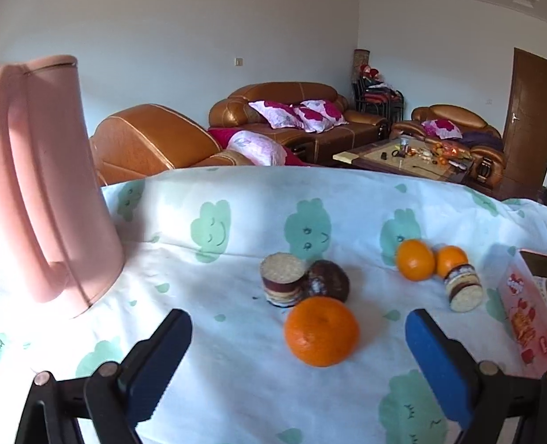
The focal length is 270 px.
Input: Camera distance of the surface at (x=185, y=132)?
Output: around 107.3 cm
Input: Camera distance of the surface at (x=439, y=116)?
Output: around 311.0 cm
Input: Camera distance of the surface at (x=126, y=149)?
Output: around 110.7 cm
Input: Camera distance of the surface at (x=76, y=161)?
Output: around 18.2 cm
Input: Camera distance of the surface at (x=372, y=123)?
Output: around 312.1 cm
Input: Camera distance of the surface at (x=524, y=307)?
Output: around 14.6 cm
